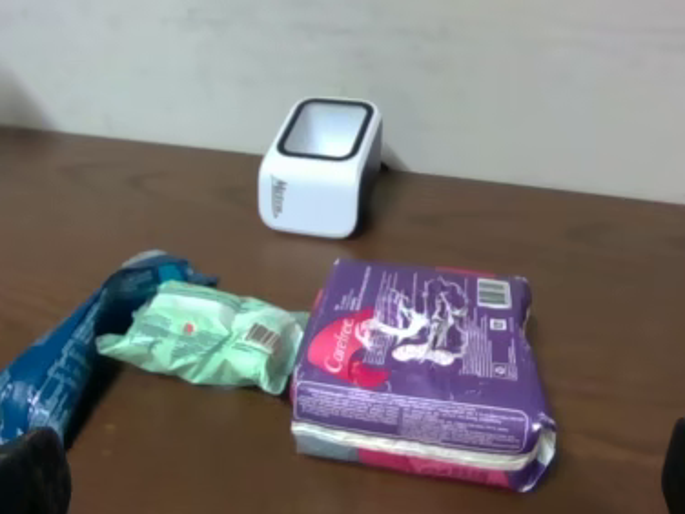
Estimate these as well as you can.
Should an alarm that triggers when the green packet at 214,338 is left of the gripper in the camera view stay silent? no
For which would a laser rangefinder at the camera measure a shorter light flight time: the purple package or the white scanner? the purple package
Going straight to the green packet at 214,338 from the purple package, does the wrist move toward the image's right or left side? left
Towing the white scanner and the purple package away from the lens together, is the purple package the trailing one? yes
